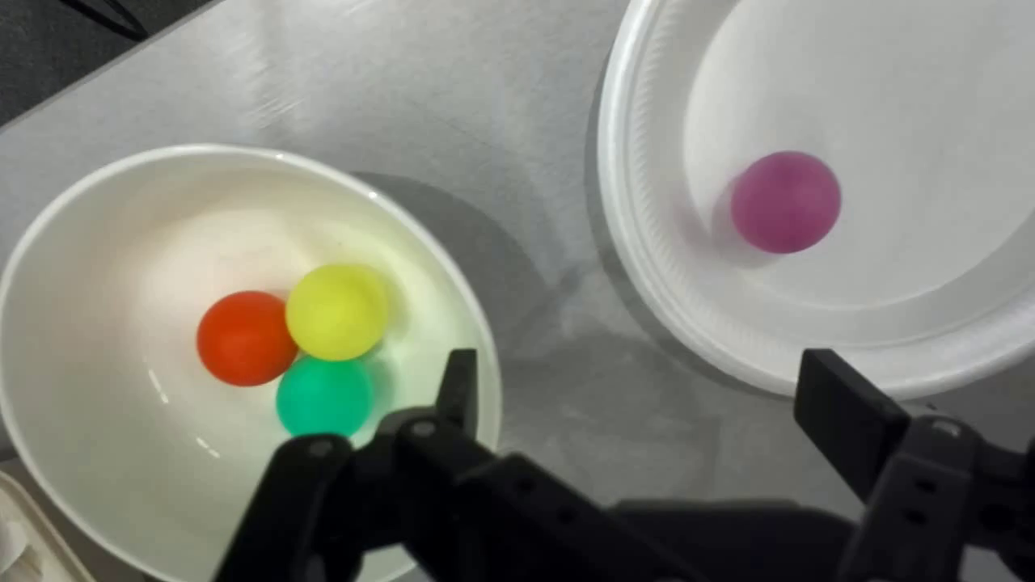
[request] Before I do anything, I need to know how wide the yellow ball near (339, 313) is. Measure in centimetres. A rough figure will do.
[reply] Maybe 4 cm.
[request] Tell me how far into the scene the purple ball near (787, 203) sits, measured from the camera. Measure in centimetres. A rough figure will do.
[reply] That's 23 cm.
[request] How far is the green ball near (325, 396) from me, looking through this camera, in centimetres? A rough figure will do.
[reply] That's 25 cm.
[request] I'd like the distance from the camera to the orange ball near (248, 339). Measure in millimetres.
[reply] Roughly 242 mm.
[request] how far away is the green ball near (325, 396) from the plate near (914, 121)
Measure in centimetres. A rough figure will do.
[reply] Approximately 27 cm.
